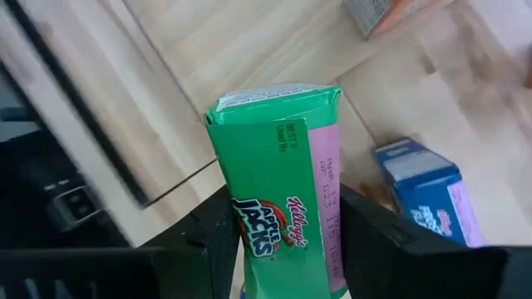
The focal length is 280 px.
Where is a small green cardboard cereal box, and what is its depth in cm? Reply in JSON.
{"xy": [272, 127], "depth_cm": 7.8}
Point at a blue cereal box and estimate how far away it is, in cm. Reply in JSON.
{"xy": [421, 175], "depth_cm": 18.4}
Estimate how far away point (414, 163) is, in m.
0.209
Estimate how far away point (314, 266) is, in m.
0.090
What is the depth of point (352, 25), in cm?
24.2
